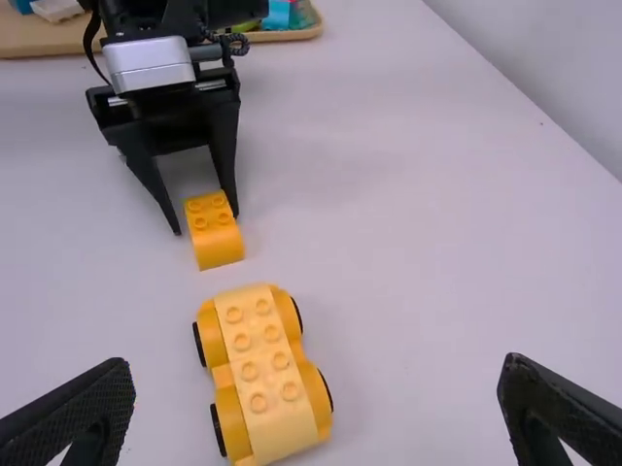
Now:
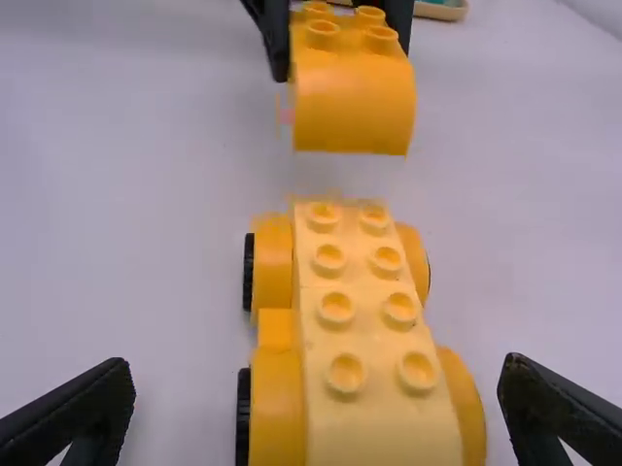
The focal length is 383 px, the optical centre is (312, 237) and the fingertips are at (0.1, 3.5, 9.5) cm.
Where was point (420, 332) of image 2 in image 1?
[291, 368]
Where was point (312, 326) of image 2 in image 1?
[239, 381]
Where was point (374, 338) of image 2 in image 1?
[269, 379]
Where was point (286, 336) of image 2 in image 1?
[229, 381]
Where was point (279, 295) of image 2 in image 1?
[221, 357]
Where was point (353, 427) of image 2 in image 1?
[266, 425]
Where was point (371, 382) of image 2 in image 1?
[271, 402]
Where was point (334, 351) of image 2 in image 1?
[251, 392]
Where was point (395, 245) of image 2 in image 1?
[275, 320]
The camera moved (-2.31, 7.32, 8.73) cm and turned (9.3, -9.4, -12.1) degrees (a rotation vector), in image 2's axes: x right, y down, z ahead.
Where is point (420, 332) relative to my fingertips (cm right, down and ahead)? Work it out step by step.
Match in image 1: (291, 368)
Lens distortion: small
With the camera's turn undone = (291, 368) rotated by (-9.3, 9.4, 12.1) degrees = (319, 440)
Parallax in y = 440 - 332 = 108 px
Pixels from centre = 440 - 237 = 203 px
Depth = (focal length * move down - pixels from centre * move ahead) / parallax = (383 * 7.32 - 203 * 8.73) / 108 = (2803.56 - 1772.19) / 108 = 1031.37 / 108 = 9.5 cm
Right of the camera = (x - centre x) * depth / focal length = (420 - 312) * 9.5 / 383 = 2.7 cm
Down from the camera = (y - centre y) * depth / focal length = (332 - 237) * 9.5 / 383 = 2.4 cm
Offset = (right, down, depth) - fingertips = (2.7, 2.4, 9.5) - (0.1, 3.5, 9.5) = (2.6, -1.1, 0.0) cm
Is that point where the fingertips would close? maybe
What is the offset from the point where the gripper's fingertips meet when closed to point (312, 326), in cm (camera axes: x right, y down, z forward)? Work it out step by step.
Match in image 1: (239, 381)
Lens distortion: small
With the camera's turn undone = (239, 381) rotated by (-9.3, 9.4, 12.1) degrees = (263, 439)
Parallax in y = 439 - 326 = 113 px
Pixels from centre = 439 - 237 = 202 px
Depth = (focal length * move down - pixels from centre * move ahead) / parallax = (383 * 7.32 - 202 * 8.73) / 113 = (2803.56 - 1763.46) / 113 = 1040.1 / 113 = 9.2 cm
Right of the camera = (x - centre x) * depth / focal length = (312 - 312) * 9.2 / 383 = 0.0 cm
Down from the camera = (y - centre y) * depth / focal length = (326 - 237) * 9.2 / 383 = 2.1 cm
Offset = (right, down, depth) - fingertips = (0.0, 2.1, 9.2) - (0.1, 3.5, 9.5) = (-0.1, -1.4, -0.3) cm
Is that point where the fingertips would close? maybe
